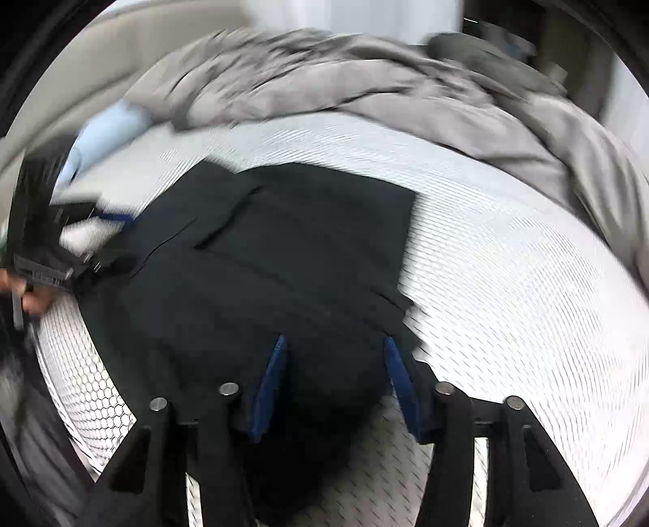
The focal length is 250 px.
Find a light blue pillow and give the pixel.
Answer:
(106, 134)

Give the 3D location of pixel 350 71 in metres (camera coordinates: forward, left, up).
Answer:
(0.456, -0.046, 0.493)

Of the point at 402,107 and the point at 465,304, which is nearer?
the point at 465,304

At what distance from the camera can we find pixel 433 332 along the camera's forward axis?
5.75 inches

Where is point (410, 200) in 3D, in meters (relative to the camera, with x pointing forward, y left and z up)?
(0.235, -0.079, 0.074)

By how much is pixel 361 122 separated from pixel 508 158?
0.294 m

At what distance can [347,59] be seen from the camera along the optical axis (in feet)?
1.487

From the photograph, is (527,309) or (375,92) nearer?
(527,309)

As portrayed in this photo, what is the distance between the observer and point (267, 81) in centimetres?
48.8

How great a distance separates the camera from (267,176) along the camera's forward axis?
25.5cm

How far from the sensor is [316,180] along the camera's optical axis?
249mm

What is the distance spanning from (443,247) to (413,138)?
0.285m

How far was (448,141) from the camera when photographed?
385mm

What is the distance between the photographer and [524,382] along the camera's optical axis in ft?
0.390

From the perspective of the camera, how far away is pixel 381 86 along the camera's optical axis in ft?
1.481

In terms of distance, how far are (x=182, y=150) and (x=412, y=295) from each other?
48.0 centimetres

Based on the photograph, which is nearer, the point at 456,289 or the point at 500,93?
the point at 456,289

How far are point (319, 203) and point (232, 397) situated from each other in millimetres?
188
